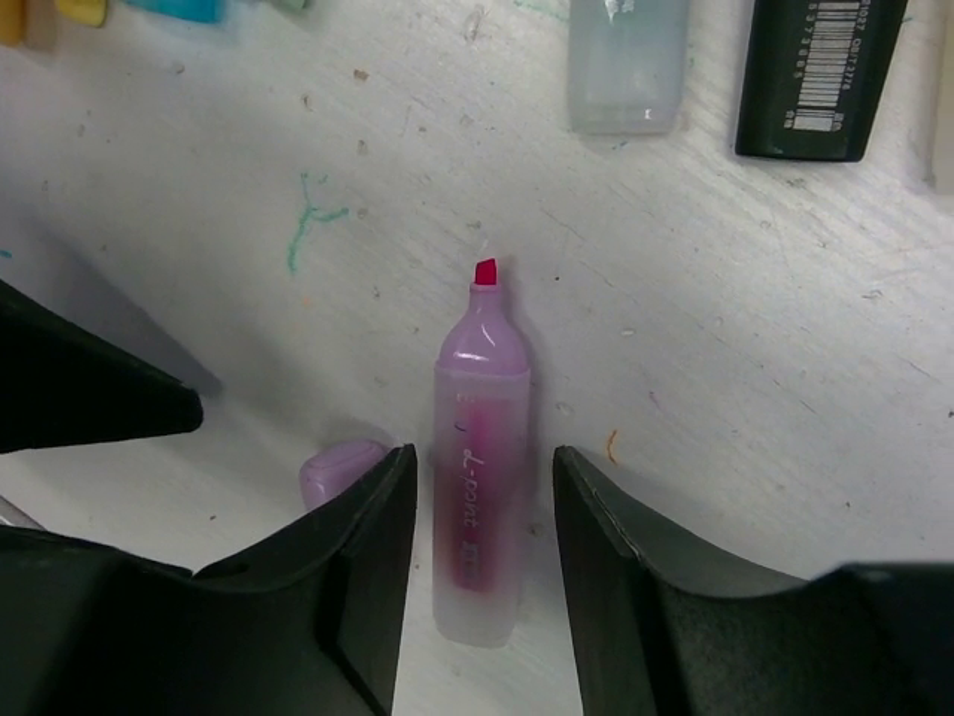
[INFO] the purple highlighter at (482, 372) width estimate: 1 inch
